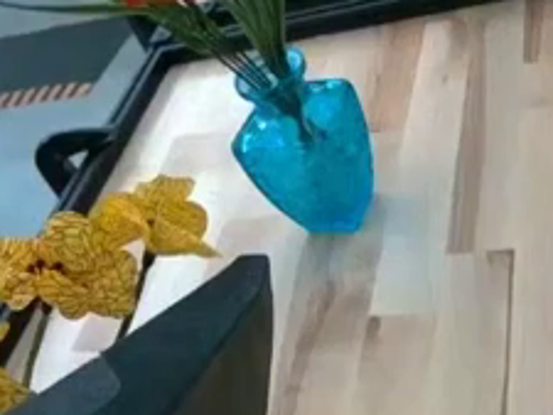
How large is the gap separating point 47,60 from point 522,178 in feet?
9.305

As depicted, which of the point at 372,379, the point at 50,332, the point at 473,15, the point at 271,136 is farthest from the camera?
the point at 473,15

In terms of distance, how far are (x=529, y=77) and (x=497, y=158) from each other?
3.48 inches

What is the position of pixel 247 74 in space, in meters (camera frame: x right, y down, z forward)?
(-0.017, -0.080, 0.477)

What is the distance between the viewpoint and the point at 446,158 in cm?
55.7

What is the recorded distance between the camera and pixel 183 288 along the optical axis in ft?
1.903

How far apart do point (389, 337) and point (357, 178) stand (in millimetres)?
113

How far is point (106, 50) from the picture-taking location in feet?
9.675

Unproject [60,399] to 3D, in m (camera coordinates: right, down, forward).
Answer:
(-0.018, 0.016, 0.069)

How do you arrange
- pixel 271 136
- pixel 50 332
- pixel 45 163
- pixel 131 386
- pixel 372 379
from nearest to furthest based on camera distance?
pixel 131 386
pixel 372 379
pixel 271 136
pixel 50 332
pixel 45 163

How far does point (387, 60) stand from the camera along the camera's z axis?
2.211ft

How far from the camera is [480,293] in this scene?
46.6cm

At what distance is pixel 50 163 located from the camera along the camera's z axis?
0.736m

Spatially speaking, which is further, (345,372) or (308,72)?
(308,72)

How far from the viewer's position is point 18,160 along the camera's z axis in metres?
2.633

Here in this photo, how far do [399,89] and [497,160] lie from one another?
0.130 m

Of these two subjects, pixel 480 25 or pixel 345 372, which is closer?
pixel 345 372

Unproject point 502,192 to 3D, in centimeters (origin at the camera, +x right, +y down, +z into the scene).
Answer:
(14.9, -1.0, 51.3)

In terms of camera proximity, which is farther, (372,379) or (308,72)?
(308,72)

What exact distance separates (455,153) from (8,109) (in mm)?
2632

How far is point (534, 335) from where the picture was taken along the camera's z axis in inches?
16.97

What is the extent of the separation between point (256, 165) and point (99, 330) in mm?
174

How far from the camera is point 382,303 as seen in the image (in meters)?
0.493
